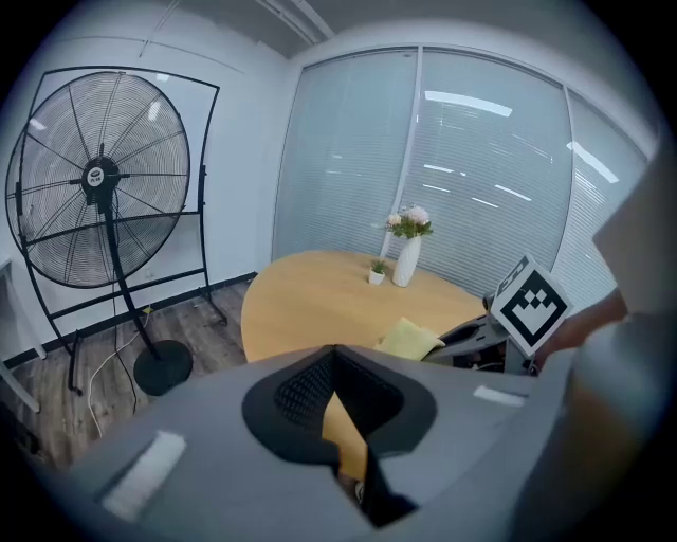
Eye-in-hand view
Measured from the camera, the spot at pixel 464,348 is 14.5 cm away.
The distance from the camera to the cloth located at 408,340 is 20.4 cm.
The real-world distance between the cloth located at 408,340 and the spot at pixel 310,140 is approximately 152.0 cm.
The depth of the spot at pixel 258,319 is 29.4 cm.
